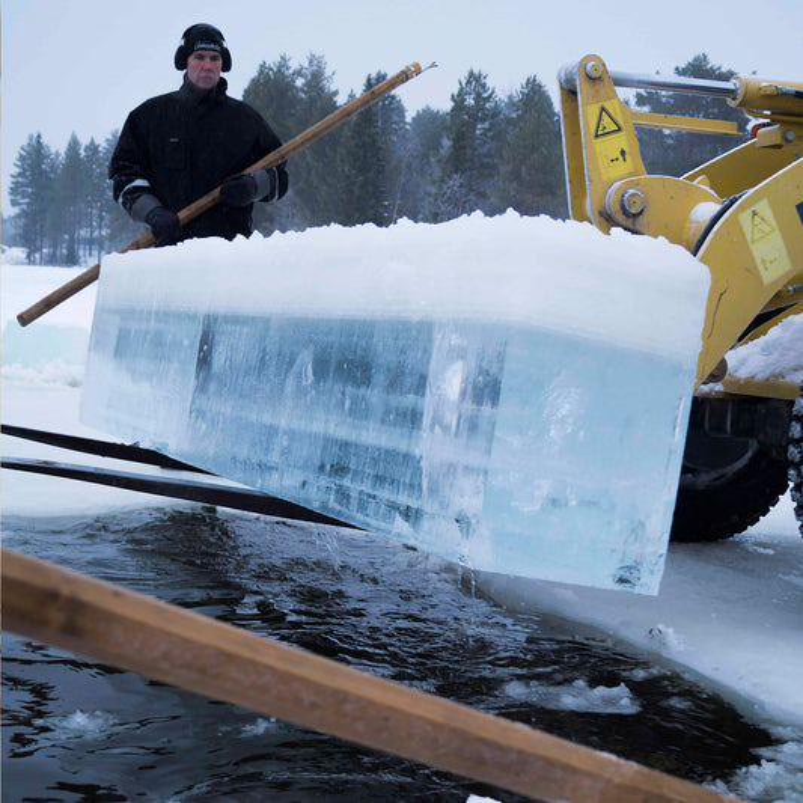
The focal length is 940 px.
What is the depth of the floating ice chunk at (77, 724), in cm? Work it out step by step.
Edges: (37, 722), (117, 722)
Real size ≈ 15.6 cm
Size in the image = 117 − 37 = 80 px
Depth = focal length × real size ÷ size in the image = 940 × 15.6 ÷ 80 = 183.3 cm
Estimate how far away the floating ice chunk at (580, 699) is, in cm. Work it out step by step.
Edges: (504, 691), (637, 700)
Real size ≈ 30.1 cm
Size in the image = √((637 − 504)² + (700 − 691)²) = 133 px
Depth = focal length × real size ÷ size in the image = 940 × 30.1 ÷ 133 = 212.7 cm
